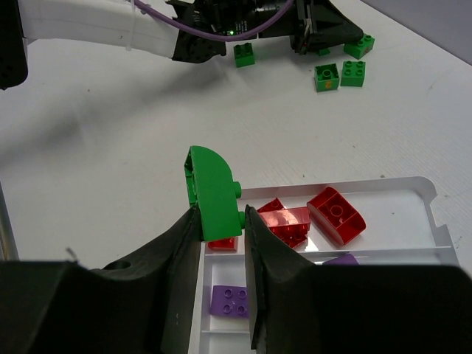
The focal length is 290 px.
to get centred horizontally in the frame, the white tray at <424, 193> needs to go left.
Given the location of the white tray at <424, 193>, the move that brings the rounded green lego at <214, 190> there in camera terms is 23 cm right, 1 cm down and 20 cm forward.
